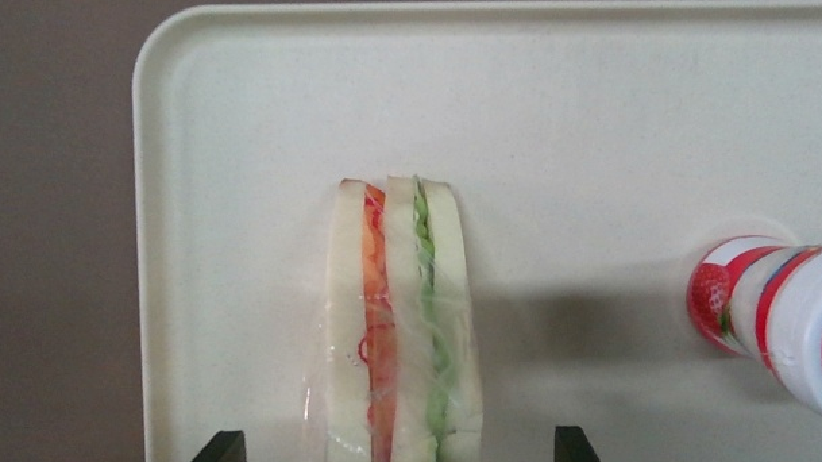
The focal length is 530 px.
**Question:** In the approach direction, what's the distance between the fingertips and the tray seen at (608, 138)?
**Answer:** ~6.7 cm

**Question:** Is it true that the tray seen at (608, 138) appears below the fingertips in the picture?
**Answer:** no

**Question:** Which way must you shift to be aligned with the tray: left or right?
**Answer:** right

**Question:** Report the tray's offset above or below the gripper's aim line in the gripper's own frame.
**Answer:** 8.6 cm up

